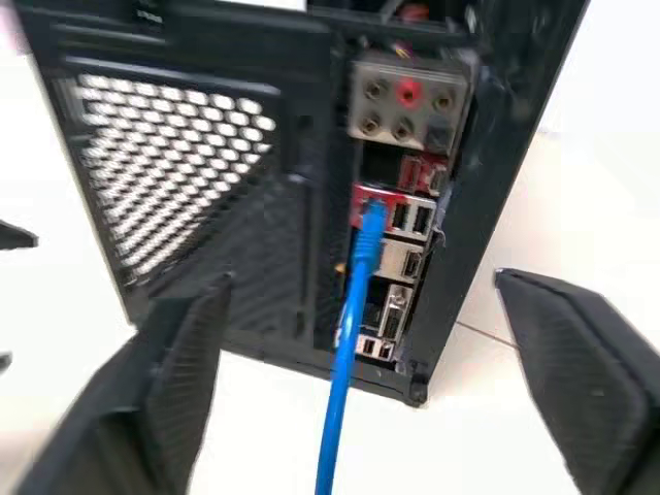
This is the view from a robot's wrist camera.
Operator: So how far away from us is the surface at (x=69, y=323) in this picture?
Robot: 257 millimetres
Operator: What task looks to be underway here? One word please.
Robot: Cabling
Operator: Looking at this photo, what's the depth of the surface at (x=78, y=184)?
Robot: 196 millimetres
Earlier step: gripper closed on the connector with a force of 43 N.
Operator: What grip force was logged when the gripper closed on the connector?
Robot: The logged grip force was 43 N.
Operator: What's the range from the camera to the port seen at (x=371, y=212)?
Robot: 165 millimetres
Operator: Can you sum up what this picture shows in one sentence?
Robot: A blue cable runs up to the rear port panel of a black computer case with a perforated vent, with dark gripper fingers at both sides of the view.
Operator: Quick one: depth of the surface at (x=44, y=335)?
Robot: 250 millimetres
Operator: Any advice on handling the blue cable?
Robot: Grip it by the connector end rather than the cord, and keep it lined up with the port without forcing it.
